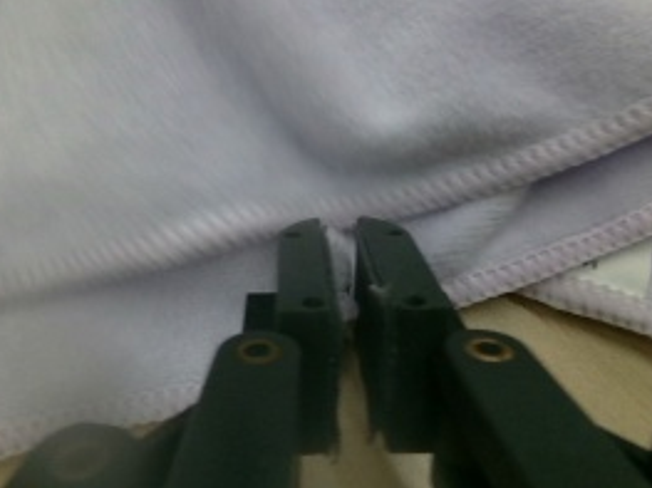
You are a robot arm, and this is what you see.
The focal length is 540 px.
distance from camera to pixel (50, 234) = 0.115m
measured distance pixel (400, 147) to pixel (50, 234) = 0.079m
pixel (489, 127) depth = 0.114m
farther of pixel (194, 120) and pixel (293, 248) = Pixel (194, 120)
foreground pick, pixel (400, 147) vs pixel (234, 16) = Pixel (400, 147)
